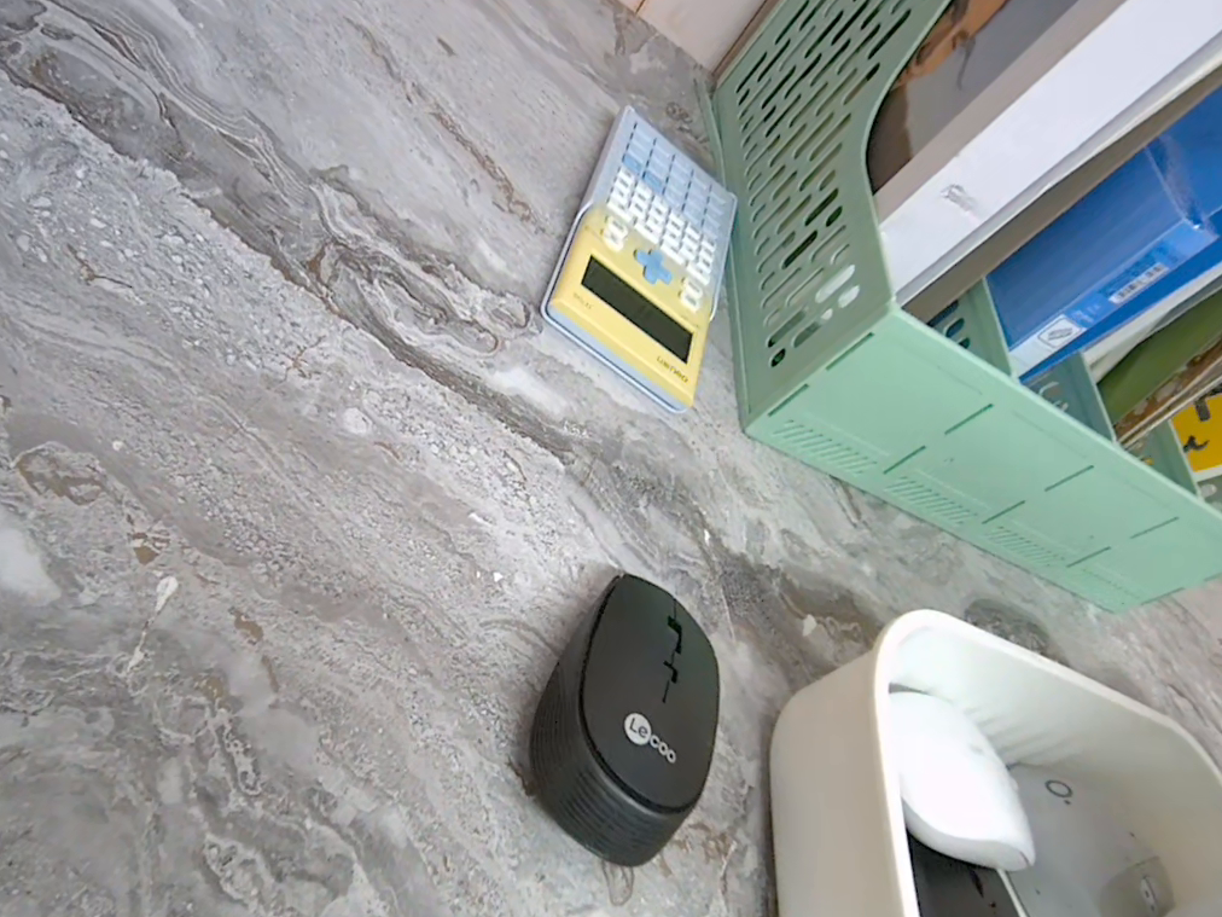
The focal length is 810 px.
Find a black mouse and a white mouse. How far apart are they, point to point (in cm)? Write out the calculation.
Black mouse: pixel (623, 729), depth ≈ 24.5 cm
White mouse: pixel (961, 810), depth ≈ 28.5 cm
Gap across the image ≈ 12.8 cm
Depth gap = 28.5 − 24.5 = 4.0 cm
Distance = √(gap across the image² + depth gap²) = √(12.8² + 4.0²) = 13.4 cm
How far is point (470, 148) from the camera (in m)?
0.370
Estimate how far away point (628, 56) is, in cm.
48.1
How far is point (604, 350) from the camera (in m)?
0.347
